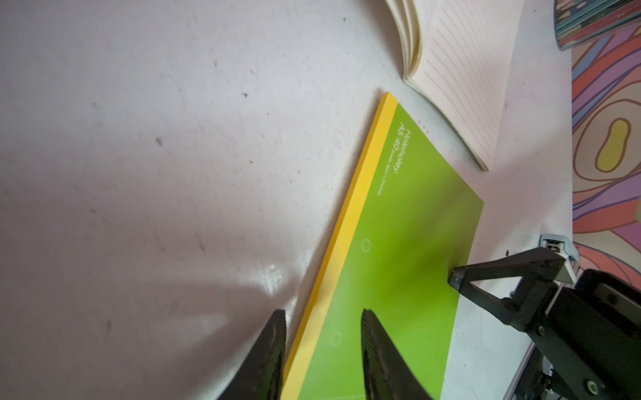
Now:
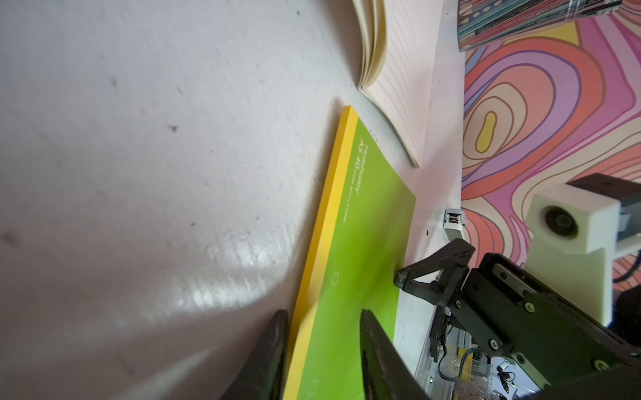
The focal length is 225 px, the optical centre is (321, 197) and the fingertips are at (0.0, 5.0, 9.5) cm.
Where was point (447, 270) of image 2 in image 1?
[524, 283]
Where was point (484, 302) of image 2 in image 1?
[580, 332]
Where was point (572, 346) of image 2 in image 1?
out of view
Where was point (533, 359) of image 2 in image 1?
out of view
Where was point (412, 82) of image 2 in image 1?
[469, 70]
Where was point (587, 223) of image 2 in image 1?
out of view
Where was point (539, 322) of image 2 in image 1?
out of view
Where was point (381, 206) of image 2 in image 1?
[429, 196]
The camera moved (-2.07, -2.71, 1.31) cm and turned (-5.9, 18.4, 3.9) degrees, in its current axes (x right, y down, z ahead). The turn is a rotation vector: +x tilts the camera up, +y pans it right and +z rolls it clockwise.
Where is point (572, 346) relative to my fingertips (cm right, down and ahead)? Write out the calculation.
In image 1: out of view, so can't triangulate
Estimated depth: about 14.4 cm
Right of the camera: about 16.1 cm
Down from the camera: about 9.0 cm
From the fingertips = (right, down, depth) - fingertips = (16.1, 9.0, 14.4) - (0.0, 5.0, 9.5) = (16.1, 4.0, 4.9) cm
Between the fingers? no
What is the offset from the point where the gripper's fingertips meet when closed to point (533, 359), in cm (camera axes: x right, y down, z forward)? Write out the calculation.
In image 1: out of view, so can't triangulate
Estimated depth: about 16.3 cm
Right of the camera: about 15.4 cm
Down from the camera: about 11.1 cm
From the fingertips = (right, down, depth) - fingertips = (15.4, 11.1, 16.3) - (0.0, 5.0, 9.5) = (15.4, 6.1, 6.8) cm
Between the fingers? no
